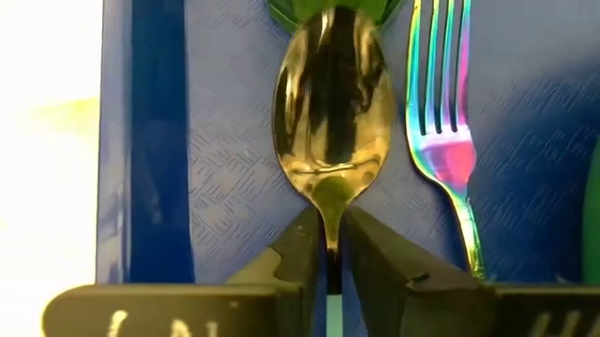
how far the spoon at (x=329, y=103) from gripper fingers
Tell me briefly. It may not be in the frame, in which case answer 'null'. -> Roughly 1.7 in.
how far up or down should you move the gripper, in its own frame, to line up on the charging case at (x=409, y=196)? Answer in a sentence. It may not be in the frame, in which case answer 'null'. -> null
